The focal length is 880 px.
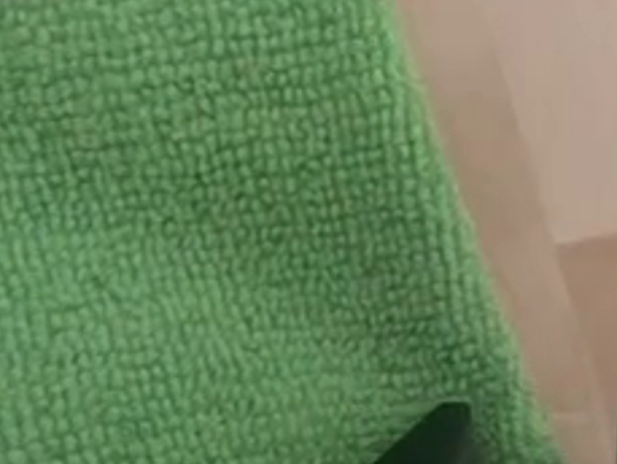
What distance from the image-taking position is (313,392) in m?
0.116

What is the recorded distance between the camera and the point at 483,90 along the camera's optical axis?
151 mm

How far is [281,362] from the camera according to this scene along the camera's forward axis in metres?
0.118

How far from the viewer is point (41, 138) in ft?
0.392

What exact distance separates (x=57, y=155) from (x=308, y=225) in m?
0.033

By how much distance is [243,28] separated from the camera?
0.118 m

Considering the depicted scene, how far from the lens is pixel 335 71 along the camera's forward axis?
0.391 feet

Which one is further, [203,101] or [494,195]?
[494,195]

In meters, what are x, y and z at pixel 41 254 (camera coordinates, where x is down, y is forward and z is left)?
(0.003, 0.121, 0.033)

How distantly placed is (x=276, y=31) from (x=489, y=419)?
0.189ft

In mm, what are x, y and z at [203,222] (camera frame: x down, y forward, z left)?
(-1, 120, 13)

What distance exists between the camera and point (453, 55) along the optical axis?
15.4 cm

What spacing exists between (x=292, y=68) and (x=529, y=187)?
48 millimetres

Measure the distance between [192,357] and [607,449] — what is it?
0.205 feet

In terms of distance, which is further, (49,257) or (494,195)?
(494,195)

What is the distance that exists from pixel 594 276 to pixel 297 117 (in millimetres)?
55

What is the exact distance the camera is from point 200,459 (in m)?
0.114

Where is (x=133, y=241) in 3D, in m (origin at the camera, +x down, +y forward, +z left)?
(0.001, 0.121, 0.022)

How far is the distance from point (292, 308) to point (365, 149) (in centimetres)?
2.3

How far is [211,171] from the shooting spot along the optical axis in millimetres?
119
